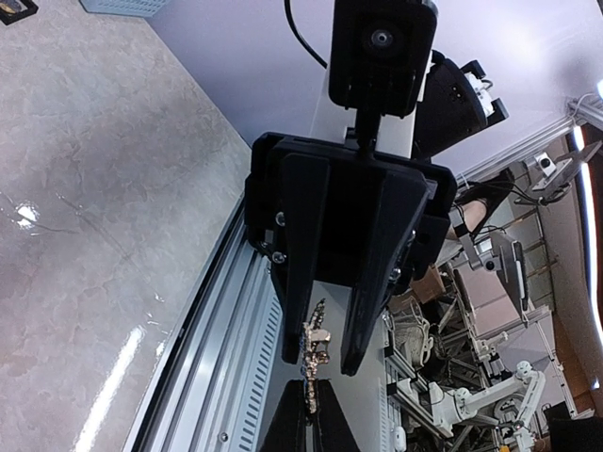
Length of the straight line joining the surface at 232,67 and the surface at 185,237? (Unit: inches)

16.6 in

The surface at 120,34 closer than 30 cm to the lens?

No

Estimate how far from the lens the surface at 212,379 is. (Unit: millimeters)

330 mm

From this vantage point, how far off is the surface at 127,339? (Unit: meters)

0.271 m

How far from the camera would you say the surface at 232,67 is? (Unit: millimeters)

639 mm

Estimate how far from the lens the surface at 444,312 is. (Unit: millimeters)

3617 mm

